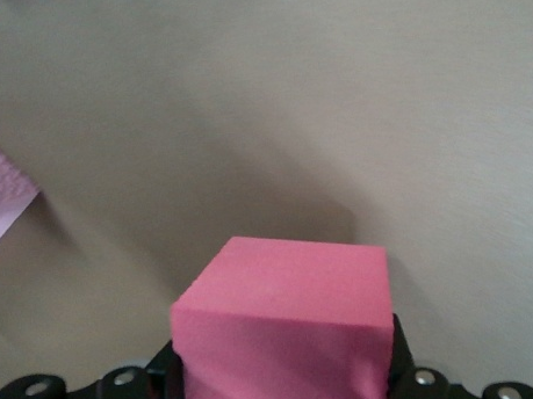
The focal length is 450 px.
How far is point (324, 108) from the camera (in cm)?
17.9
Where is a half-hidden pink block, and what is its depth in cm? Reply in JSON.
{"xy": [283, 325], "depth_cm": 11.2}
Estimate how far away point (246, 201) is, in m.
0.190
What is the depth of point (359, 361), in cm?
11.3
